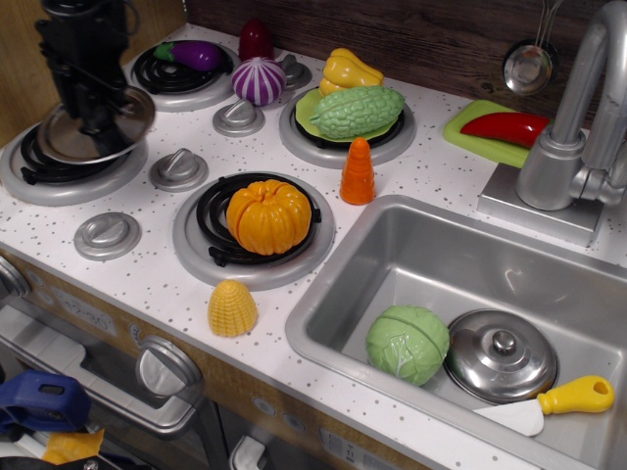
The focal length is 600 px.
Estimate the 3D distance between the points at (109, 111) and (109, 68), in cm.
5.0
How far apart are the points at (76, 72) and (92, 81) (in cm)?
2.2
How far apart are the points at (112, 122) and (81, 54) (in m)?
0.07
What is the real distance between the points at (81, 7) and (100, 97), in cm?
6.9
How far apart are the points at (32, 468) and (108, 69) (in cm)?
28.8
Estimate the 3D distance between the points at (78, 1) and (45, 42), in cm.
8.8
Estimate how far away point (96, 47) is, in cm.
43.7
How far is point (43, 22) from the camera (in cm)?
46.1
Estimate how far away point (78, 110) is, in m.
0.50
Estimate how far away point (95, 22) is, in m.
0.42
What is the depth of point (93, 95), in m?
0.45
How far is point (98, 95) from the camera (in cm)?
45.0
